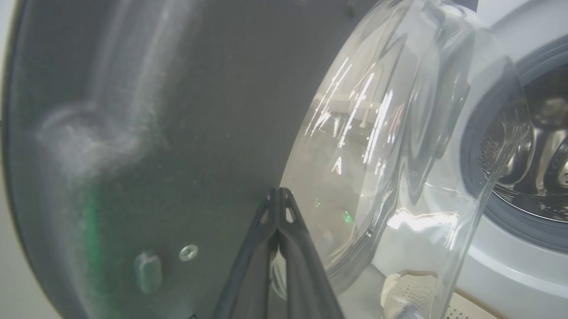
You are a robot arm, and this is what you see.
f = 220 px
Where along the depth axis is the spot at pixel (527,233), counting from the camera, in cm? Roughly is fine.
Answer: Approximately 33 centimetres.
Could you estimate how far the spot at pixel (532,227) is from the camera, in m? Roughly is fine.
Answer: Estimated at 0.33 metres.
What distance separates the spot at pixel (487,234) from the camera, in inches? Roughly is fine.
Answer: I'd estimate 14 inches.
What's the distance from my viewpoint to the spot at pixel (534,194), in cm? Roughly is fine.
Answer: 32 centimetres.
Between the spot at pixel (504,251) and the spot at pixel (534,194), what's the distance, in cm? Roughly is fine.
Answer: That's roughly 11 centimetres.
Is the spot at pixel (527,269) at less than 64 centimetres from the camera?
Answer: yes
